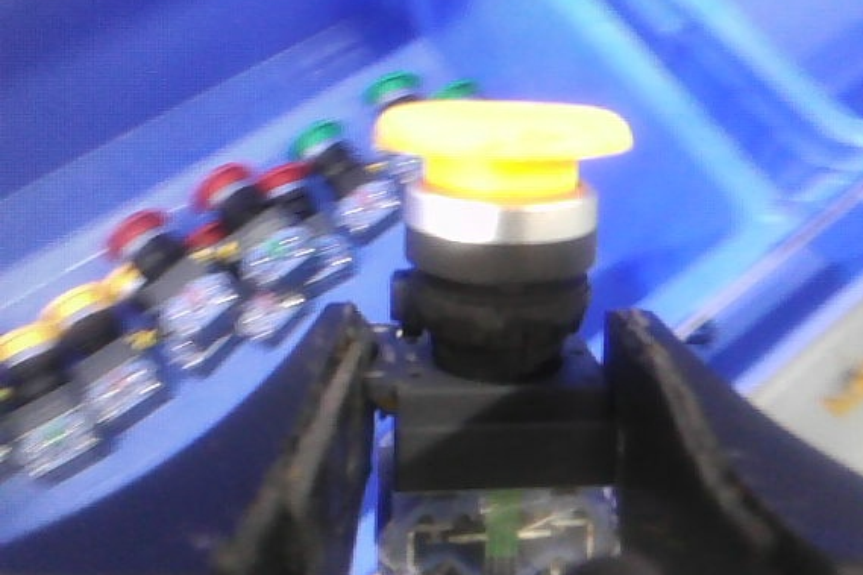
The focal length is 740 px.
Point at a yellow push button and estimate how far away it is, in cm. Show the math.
Location: (487, 150)
Edges: (390, 150), (624, 150)
Span in pixels = 624 - 390 = 234 px
Actual span ≈ 3.4 cm
Distance from the camera = focal length × actual span / span in pixels = 740 × 3.4 / 234 = 10.8 cm
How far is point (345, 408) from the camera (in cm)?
9.6
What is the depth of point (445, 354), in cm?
10.9
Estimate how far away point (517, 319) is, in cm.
10.5
